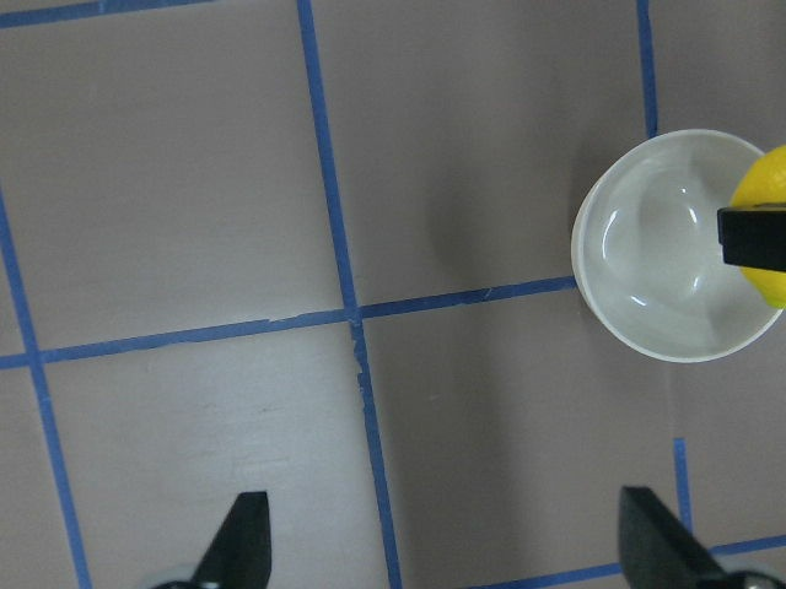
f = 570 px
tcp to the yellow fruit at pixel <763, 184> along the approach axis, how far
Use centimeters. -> 16.0 centimeters
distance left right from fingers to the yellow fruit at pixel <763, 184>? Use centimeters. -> right 18.4 centimeters
